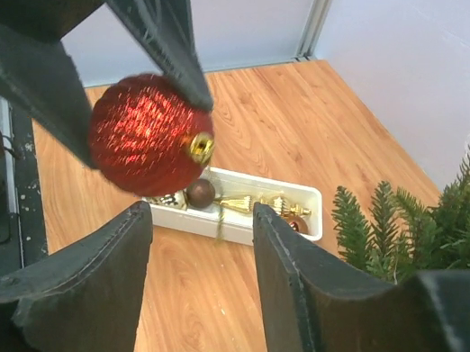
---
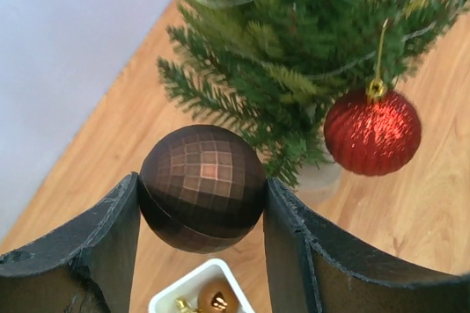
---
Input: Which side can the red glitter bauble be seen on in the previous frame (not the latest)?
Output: Left.
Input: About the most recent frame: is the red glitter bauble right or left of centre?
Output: Right.
